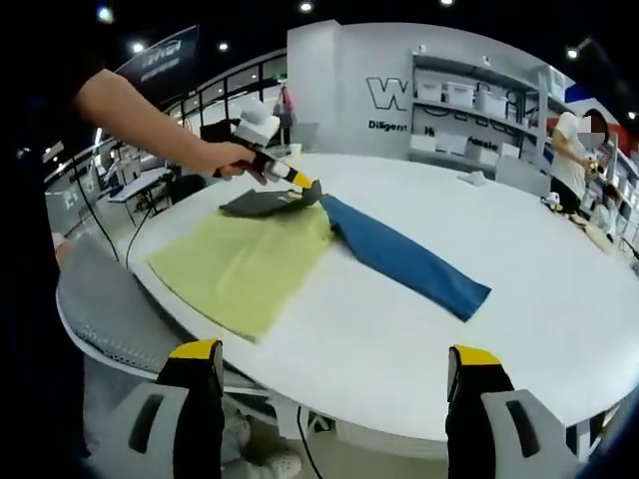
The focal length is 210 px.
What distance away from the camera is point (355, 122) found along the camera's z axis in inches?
96.63

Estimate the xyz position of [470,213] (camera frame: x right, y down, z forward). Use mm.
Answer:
(390, -101, 495)

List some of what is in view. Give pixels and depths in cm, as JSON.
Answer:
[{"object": "white wall", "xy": [344, 90], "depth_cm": 223.3}]

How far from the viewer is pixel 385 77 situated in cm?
196.2

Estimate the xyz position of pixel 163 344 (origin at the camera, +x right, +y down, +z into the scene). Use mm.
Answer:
(-225, 128, 193)

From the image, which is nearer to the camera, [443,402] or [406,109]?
[443,402]

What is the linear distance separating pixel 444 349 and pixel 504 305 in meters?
0.140

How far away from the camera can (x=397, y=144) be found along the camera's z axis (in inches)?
95.15

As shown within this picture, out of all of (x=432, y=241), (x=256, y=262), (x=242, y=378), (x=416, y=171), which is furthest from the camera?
(x=416, y=171)

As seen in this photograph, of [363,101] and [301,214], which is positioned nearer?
[301,214]

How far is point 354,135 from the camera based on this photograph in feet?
8.398

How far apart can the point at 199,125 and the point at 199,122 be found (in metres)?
0.083

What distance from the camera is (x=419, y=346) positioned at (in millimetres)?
205

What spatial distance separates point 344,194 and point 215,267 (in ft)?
1.332

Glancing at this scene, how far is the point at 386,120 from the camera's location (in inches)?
90.41

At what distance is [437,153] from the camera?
180.6 cm

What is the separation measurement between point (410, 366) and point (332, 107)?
2848 millimetres

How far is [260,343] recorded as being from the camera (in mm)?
215
